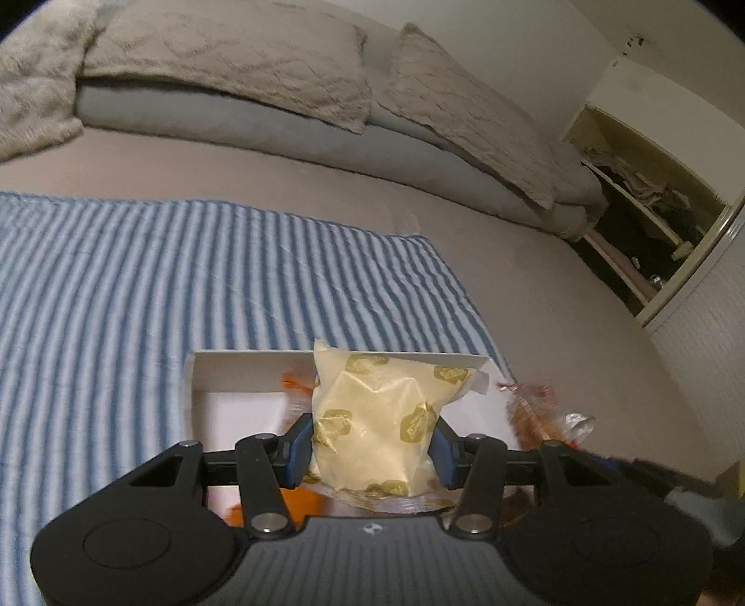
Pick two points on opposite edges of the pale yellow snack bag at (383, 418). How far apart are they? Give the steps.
True span ≈ 5.9 cm
Edges: (370, 496), (394, 357)
Span in pixels = √((394 - 370)² + (496 - 357)²) = 141 px
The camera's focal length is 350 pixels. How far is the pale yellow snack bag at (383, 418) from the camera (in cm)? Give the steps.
Distance from the camera = focal length · true span / span in pixels = 350 · 5.9 / 141 = 14.6 cm
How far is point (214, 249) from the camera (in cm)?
38.3
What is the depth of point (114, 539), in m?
0.044
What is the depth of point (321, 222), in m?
0.526
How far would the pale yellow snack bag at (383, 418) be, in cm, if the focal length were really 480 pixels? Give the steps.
Distance from the camera = focal length · true span / span in pixels = 480 · 5.9 / 141 = 20.1 cm
